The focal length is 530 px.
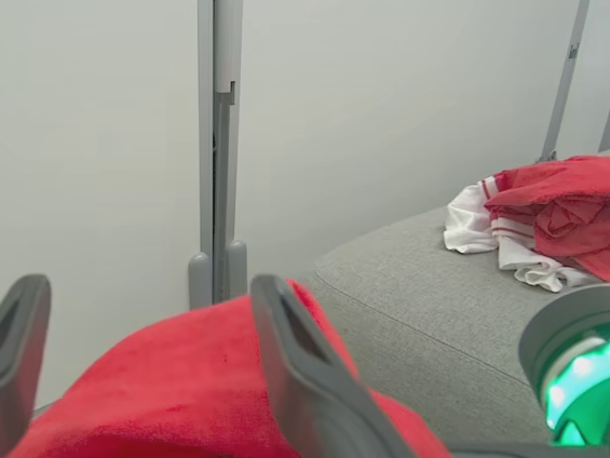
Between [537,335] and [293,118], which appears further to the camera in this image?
[293,118]

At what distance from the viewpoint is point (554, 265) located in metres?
0.54

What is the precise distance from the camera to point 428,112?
3.839ft

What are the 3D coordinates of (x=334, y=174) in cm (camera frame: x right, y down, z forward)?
(5.1, -9.9, 102.6)

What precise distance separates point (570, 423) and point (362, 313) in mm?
400

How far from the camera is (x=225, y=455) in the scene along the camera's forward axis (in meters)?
0.10

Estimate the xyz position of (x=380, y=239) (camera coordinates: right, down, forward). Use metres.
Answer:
(0.087, 0.013, 0.672)

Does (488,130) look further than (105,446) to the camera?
Yes

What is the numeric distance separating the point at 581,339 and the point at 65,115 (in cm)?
59.7

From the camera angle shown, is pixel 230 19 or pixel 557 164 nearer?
pixel 557 164

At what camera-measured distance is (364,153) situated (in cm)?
106.8

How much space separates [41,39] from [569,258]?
0.58 meters

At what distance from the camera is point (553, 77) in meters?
1.51

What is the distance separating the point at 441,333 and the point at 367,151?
2.015ft

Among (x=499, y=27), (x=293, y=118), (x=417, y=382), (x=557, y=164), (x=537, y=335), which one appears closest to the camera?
(x=537, y=335)

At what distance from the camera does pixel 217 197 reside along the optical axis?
839 millimetres

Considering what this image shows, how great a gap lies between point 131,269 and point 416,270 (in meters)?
0.40

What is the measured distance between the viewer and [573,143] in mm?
1524

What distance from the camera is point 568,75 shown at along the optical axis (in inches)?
59.36

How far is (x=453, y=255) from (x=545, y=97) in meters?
1.07

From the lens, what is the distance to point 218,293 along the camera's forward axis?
0.92 m

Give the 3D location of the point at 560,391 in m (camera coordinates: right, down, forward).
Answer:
(0.068, 0.045, 0.162)

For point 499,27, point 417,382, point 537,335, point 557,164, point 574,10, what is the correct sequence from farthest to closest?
point 574,10 → point 499,27 → point 557,164 → point 417,382 → point 537,335
